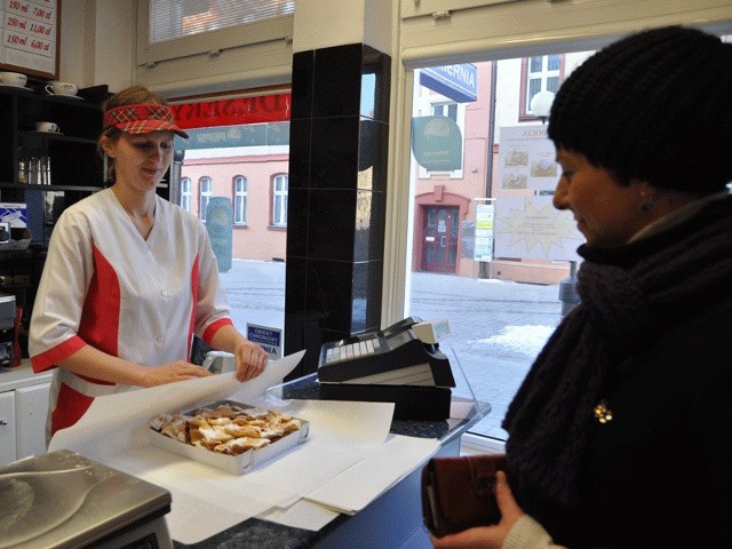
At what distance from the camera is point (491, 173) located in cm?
261

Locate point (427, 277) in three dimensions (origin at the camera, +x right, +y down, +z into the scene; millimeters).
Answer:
(279, 13, 2859)

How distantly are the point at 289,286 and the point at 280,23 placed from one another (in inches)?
50.7

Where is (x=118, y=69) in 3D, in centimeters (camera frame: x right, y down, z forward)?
(-144, -119, 364)

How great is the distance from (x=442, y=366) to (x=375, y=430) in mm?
235

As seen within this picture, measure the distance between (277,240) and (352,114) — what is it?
0.97m

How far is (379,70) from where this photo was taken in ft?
8.67

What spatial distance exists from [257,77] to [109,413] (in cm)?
235

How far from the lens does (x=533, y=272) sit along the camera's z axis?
100 inches

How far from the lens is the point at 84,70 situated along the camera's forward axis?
358cm

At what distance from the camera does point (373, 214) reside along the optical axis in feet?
8.91

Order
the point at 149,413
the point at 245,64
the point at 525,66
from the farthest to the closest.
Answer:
the point at 245,64
the point at 525,66
the point at 149,413

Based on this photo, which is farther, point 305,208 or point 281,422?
point 305,208

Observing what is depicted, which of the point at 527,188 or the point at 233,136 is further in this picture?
the point at 233,136

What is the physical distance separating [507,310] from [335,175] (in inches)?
36.2

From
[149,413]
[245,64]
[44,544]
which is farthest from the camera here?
[245,64]

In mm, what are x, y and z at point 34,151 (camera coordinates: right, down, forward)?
(-1774, -659, 3361)

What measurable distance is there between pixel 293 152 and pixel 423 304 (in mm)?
899

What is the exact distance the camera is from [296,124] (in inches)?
108

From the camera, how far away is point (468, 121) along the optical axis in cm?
266

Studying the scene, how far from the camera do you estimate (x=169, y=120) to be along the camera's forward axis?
1.64 m

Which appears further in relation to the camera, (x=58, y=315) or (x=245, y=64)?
(x=245, y=64)

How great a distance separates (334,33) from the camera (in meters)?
2.61
